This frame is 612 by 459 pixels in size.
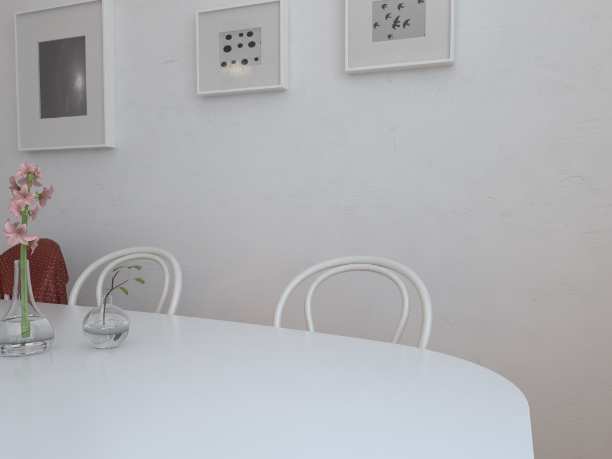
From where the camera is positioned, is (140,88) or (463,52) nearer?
(463,52)

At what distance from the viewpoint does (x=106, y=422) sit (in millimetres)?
650

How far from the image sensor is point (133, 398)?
732 mm

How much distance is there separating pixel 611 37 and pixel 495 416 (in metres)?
1.15

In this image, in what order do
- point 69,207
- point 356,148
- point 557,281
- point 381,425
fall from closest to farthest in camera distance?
point 381,425 → point 557,281 → point 356,148 → point 69,207

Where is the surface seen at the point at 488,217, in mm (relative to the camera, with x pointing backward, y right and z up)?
(-1493, 514, 61)

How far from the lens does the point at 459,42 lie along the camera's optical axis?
1495 mm

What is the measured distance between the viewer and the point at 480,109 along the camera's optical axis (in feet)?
4.87

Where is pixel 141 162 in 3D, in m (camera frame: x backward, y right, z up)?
(-1.91, -0.59, 0.28)

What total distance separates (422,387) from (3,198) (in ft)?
6.59

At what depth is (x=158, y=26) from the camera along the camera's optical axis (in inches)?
72.9

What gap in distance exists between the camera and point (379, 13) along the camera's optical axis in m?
1.53

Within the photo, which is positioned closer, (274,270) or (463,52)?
(463,52)

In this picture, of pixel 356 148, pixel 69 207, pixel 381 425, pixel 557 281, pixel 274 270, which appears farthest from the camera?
pixel 69 207

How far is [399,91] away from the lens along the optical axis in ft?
5.13

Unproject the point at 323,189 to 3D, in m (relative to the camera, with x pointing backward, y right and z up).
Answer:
(-1.66, 0.06, 0.15)

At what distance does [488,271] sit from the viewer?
59.0 inches

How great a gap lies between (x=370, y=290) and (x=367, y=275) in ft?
0.15

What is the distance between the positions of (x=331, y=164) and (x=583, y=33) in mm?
762

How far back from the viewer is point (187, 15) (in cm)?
181

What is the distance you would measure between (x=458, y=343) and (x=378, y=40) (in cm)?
91

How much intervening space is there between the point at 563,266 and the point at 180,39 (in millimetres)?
1413

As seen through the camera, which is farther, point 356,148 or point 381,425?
point 356,148
